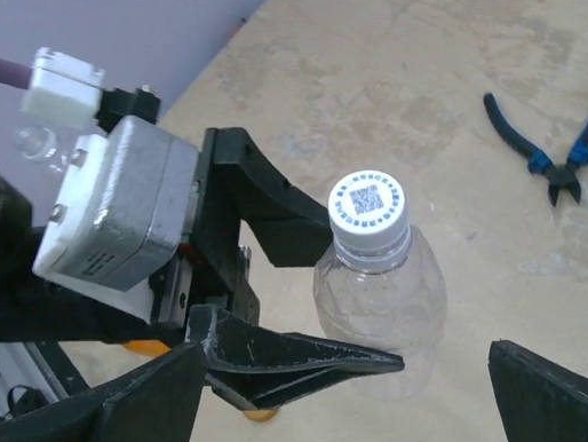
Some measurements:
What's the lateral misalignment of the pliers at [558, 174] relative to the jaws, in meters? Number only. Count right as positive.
+0.194
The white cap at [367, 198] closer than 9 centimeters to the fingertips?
Yes.
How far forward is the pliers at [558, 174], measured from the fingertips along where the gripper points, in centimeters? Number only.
28.5
